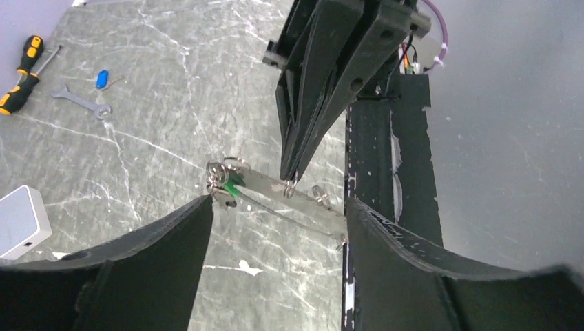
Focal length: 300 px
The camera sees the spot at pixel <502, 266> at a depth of 342 mm.
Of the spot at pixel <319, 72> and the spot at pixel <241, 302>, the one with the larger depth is the spot at pixel <241, 302>.
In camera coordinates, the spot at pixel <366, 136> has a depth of 447 mm.
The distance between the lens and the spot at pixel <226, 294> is 379 mm.
